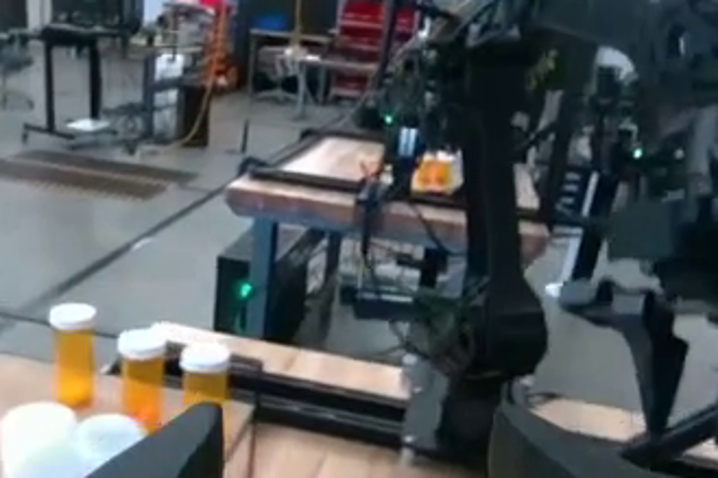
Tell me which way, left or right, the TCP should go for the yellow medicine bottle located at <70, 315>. Left
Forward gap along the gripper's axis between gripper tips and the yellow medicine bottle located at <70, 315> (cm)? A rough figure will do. 31 centimeters
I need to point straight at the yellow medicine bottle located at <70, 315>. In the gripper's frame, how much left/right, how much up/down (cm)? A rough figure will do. Left by 16 centimeters, down by 9 centimeters
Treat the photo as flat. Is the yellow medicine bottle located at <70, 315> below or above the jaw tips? Above
